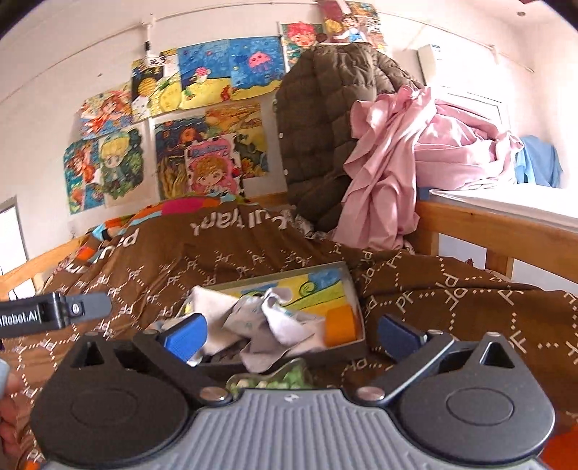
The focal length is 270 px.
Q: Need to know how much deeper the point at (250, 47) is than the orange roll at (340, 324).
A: 66.6 cm
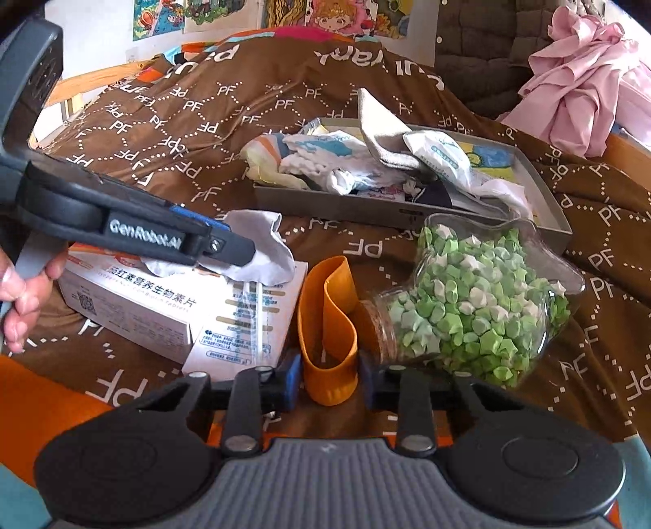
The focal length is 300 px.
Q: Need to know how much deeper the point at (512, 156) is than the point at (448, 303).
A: 22.0 cm
